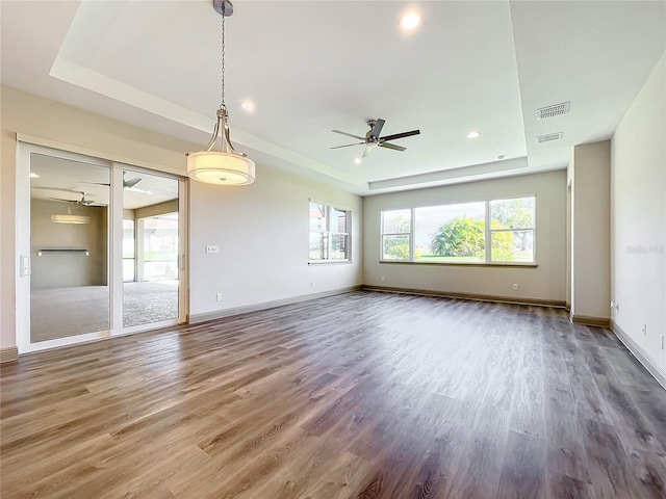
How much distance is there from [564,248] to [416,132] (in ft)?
14.7

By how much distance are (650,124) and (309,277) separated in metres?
5.75

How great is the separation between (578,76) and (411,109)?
1655mm

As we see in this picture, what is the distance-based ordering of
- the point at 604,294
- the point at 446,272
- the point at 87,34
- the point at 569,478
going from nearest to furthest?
the point at 569,478
the point at 87,34
the point at 604,294
the point at 446,272

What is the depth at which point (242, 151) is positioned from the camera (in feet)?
15.7

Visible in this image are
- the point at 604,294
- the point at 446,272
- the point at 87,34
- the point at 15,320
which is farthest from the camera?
the point at 446,272

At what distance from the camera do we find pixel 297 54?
8.86ft

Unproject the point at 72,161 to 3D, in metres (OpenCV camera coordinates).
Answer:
(-3.17, -1.07, 3.51)

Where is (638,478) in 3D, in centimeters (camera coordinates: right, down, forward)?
(155, 116, 146)

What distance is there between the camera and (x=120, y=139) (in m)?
3.74

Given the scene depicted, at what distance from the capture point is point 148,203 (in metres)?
4.71

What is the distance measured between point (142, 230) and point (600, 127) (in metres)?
6.81

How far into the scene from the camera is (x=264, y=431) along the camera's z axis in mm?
1848

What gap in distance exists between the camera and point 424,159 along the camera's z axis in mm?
5742

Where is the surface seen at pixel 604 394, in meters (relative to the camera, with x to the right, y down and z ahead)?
(2.19, 1.17, 2.33)

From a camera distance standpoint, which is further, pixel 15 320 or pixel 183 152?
pixel 183 152

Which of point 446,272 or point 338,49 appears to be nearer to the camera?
point 338,49

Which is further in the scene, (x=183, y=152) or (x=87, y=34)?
(x=183, y=152)

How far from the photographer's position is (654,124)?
2654 mm

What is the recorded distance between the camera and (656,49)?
228cm

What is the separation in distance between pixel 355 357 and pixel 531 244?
5311mm

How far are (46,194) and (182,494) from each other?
3821 mm

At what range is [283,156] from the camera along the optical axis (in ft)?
17.3
